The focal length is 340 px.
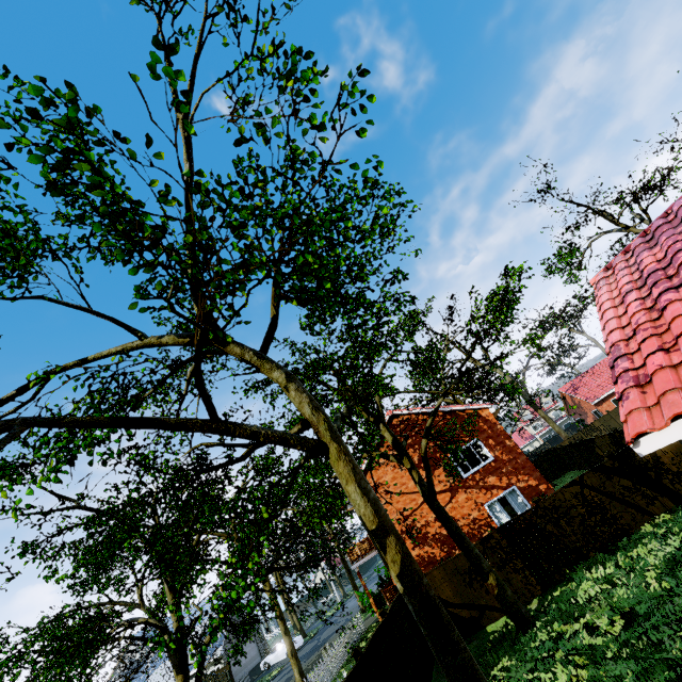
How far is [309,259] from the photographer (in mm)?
4527

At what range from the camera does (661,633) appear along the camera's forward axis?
771 centimetres

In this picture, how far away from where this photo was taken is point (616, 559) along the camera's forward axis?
1158 cm

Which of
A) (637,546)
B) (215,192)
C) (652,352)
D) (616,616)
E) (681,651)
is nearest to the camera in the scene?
(215,192)

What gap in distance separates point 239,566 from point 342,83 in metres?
8.75

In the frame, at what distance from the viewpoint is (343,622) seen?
32.8 m

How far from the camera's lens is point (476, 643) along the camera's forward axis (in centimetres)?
1220

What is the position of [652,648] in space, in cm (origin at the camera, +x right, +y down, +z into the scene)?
(638, 629, 698)

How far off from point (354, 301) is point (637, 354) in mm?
5984

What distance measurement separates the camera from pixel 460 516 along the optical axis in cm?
1888

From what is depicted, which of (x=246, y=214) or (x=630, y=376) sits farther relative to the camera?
(x=630, y=376)

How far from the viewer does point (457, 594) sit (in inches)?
528

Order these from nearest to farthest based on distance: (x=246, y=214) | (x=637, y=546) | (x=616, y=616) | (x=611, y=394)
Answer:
(x=246, y=214), (x=616, y=616), (x=637, y=546), (x=611, y=394)

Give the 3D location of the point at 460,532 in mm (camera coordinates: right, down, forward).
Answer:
(4282, 6832, 12180)

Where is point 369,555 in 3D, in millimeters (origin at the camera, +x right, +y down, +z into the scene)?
(1845, 14030, 22281)

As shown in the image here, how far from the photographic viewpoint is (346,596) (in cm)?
4944

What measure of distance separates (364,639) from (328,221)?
26.6 m

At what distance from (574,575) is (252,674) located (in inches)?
1454

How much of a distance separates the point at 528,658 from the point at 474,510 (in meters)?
9.76

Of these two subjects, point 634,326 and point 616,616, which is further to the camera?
point 616,616

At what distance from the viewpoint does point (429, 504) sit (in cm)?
1270

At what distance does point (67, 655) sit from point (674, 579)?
1840 centimetres
